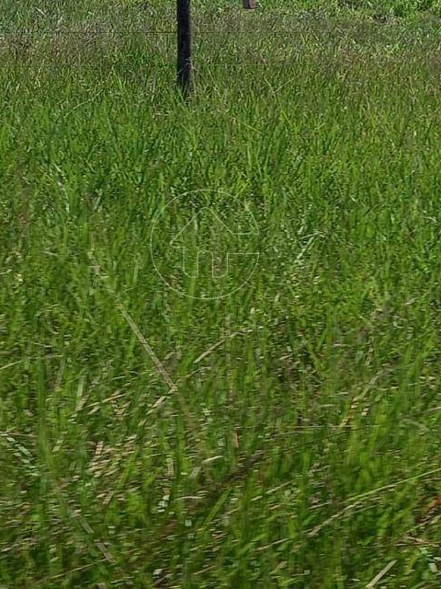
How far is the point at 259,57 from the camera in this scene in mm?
6668

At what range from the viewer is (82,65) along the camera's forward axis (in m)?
6.18

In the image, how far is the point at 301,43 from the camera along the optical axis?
7.56 meters

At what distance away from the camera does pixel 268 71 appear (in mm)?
6199

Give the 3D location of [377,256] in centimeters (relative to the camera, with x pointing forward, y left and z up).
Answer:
(314, -50, 12)

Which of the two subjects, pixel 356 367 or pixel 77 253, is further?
pixel 77 253

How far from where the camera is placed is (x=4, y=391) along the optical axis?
2.26m

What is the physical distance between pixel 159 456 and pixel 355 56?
573 cm

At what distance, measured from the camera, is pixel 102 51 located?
6693 millimetres

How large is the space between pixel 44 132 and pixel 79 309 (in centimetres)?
189

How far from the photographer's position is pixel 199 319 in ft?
8.65

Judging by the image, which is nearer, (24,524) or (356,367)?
(24,524)

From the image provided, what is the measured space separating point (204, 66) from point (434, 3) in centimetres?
1122

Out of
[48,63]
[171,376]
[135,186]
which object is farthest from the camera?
[48,63]

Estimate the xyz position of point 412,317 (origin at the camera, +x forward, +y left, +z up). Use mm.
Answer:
(2683, -516, -61)

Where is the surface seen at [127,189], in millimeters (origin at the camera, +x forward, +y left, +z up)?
(3634, 349, 393)

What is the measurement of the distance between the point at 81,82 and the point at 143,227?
102 inches

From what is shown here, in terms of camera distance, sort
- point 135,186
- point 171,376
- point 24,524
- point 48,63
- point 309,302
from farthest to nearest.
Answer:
1. point 48,63
2. point 135,186
3. point 309,302
4. point 171,376
5. point 24,524

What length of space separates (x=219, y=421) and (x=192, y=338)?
1.55 feet

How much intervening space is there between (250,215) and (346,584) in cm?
143

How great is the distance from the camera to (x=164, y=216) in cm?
337

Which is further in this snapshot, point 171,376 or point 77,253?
point 77,253

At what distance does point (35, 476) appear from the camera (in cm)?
190
